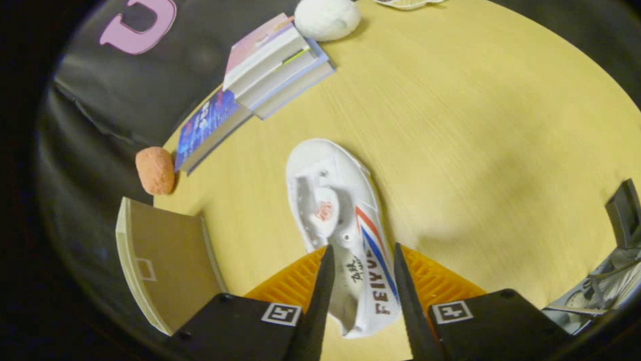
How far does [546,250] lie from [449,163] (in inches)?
6.27

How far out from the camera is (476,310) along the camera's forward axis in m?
0.054

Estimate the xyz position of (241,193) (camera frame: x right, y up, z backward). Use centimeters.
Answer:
(-13.2, -2.6, -35.4)

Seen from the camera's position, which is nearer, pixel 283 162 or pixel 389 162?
pixel 389 162

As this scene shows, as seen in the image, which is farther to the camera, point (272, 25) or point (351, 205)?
point (272, 25)

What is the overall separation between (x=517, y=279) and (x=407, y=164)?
0.193 meters

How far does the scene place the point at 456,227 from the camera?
7.21 inches

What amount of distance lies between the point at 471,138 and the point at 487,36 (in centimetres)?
24.3

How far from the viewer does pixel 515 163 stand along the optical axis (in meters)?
0.163

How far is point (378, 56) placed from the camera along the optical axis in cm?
29.7

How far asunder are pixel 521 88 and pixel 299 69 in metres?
0.339

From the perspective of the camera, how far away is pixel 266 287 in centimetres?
10.0

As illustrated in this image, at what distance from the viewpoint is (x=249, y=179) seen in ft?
1.156

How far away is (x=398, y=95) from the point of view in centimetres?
25.9

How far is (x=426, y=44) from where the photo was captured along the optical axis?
259 mm

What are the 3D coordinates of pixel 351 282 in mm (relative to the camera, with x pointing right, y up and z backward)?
(22, -102, -172)

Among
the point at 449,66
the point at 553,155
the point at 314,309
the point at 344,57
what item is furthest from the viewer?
the point at 344,57

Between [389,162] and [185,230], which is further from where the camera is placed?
[185,230]

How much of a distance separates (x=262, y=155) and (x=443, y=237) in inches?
11.50

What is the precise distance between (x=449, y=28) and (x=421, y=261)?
412 millimetres

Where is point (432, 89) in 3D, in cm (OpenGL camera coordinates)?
(14.0, 13.6, -23.7)

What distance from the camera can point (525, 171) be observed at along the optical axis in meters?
0.155

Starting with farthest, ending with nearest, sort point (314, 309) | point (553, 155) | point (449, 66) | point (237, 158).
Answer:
1. point (237, 158)
2. point (449, 66)
3. point (553, 155)
4. point (314, 309)
